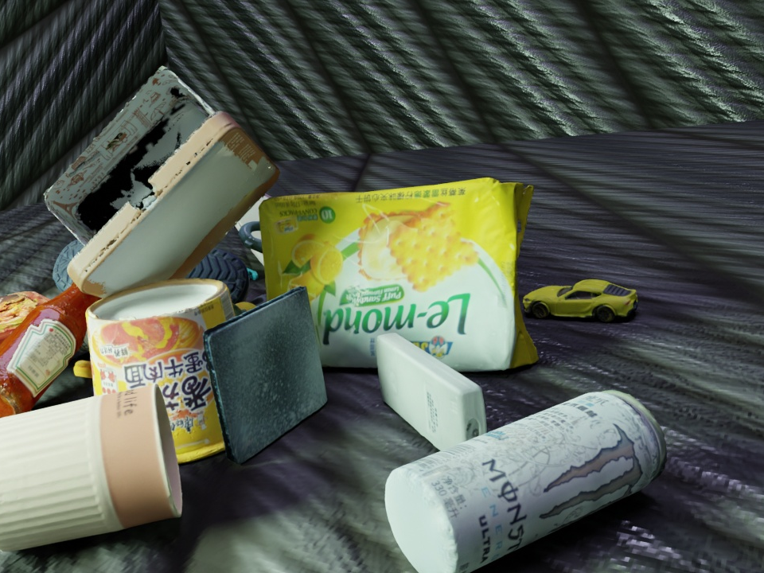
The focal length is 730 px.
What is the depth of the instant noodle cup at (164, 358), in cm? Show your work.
Edge pixels: (182, 279), (182, 463)
Physical span ~ 14.3 cm
Span in the image = 463 - 279 = 184 px
Distance = focal length * physical span / span in the image = 730 * 14.3 / 184 = 56.7 cm
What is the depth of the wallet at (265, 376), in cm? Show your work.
Edge pixels: (303, 288), (234, 462)
Physical span ~ 13.8 cm
Span in the image = sqrt((303 - 234)**2 + (462 - 288)**2) = 187 px
Distance = focal length * physical span / span in the image = 730 * 13.8 / 187 = 53.9 cm
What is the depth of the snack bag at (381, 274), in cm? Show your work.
Edge pixels: (264, 274), (515, 274)
Physical span ~ 22.0 cm
Span in the image = 515 - 264 = 251 px
Distance = focal length * physical span / span in the image = 730 * 22.0 / 251 = 64.0 cm
